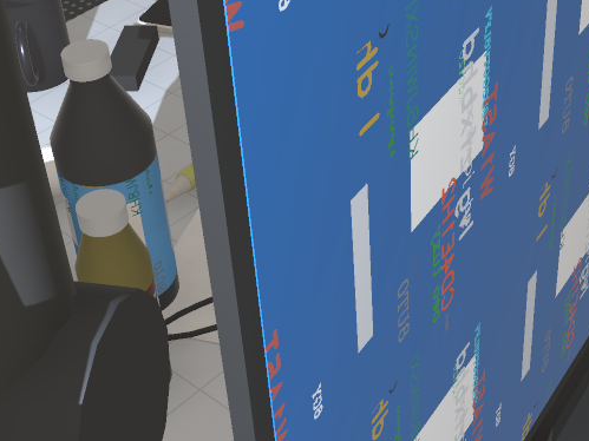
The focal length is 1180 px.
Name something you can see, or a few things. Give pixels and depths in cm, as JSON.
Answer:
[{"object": "block", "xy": [133, 56], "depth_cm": 108.3}, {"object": "bottle", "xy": [111, 156], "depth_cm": 73.5}, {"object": "mug", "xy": [37, 27], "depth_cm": 104.1}]

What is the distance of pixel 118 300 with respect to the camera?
474 millimetres

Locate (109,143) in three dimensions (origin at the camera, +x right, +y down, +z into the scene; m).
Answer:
(-0.117, -0.049, 0.734)

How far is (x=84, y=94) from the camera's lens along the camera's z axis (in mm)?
727

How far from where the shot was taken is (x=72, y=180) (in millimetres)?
750

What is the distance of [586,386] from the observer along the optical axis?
0.73 meters

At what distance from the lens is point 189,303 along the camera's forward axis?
0.83m

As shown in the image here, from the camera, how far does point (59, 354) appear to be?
17.76 inches

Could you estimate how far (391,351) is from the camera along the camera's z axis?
15.90 inches

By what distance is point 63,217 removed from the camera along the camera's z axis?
92.3 centimetres

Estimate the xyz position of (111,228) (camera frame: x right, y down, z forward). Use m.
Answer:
(-0.107, 0.004, 0.683)
